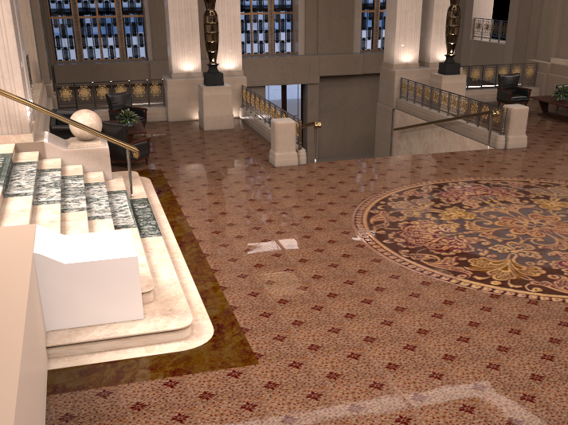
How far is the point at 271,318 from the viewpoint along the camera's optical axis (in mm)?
7177

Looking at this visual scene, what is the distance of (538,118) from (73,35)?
14.7 m

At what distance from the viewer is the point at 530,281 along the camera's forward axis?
807cm

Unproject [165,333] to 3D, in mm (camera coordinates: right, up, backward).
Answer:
(-1144, -1160, -6675)

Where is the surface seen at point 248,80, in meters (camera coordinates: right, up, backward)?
(-1.21, 4.42, -24.45)

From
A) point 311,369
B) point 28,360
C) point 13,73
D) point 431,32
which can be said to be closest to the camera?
point 28,360

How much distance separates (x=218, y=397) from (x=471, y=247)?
4642mm

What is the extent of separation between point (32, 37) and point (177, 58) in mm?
3322

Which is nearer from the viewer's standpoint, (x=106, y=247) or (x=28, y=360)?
(x=28, y=360)

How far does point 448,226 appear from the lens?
9.94 meters

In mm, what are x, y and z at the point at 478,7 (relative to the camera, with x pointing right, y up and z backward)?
(6468, 6765, -24290)

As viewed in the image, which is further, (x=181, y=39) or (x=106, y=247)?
(x=181, y=39)

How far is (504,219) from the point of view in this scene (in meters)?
10.2

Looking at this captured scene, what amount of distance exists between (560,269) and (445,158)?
554 centimetres

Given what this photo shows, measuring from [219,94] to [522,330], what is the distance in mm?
10826

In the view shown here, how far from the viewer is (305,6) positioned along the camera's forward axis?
24.7 metres

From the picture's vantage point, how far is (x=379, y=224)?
1005 cm

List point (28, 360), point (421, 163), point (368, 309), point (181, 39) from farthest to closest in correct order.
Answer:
point (181, 39) → point (421, 163) → point (368, 309) → point (28, 360)

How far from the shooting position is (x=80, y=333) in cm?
658

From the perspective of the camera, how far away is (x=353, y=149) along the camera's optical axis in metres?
27.0

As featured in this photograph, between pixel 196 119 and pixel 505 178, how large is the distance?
8.16 metres

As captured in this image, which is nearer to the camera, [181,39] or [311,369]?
[311,369]

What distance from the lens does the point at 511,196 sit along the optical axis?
11276mm
